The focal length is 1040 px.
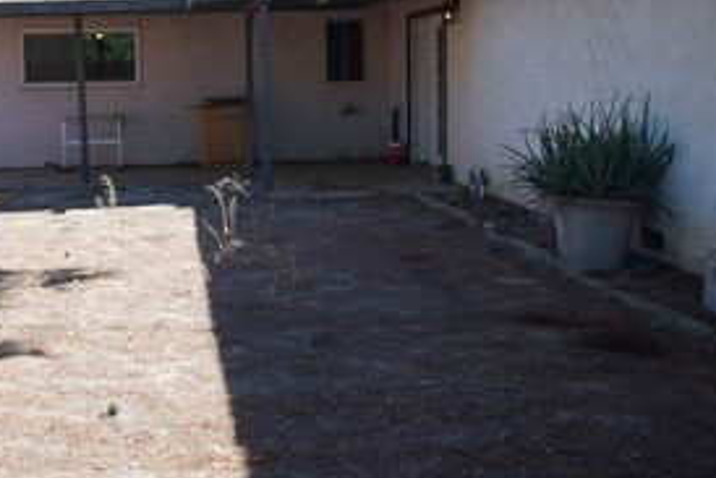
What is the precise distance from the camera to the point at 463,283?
7.47 metres

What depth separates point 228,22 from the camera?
51.3 feet

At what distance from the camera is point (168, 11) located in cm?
1445

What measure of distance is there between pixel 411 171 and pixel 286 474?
11.0 m

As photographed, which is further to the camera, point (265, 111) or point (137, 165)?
point (137, 165)

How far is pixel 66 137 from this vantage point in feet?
50.5

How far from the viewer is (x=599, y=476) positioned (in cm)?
405

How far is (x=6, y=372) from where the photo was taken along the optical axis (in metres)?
5.28

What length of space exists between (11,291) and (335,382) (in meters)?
3.16

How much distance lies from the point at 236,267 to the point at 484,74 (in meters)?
5.10

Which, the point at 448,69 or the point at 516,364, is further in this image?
the point at 448,69

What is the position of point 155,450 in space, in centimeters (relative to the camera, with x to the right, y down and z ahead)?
(-83, 85, 424)

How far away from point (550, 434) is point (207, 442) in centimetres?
141

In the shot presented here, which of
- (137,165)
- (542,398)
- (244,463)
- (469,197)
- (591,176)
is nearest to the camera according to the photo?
(244,463)

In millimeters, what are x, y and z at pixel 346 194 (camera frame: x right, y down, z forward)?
(-155, -530, 12246)

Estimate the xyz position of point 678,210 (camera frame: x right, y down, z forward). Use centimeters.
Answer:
(227, -22, 775)

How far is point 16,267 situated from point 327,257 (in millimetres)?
2487

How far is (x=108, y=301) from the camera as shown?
687 cm

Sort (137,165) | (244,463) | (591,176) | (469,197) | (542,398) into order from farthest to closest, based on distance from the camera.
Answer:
(137,165)
(469,197)
(591,176)
(542,398)
(244,463)

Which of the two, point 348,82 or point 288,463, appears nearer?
point 288,463

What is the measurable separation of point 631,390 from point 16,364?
10.1ft

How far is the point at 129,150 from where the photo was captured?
51.5 ft

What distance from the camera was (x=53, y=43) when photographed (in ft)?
50.3
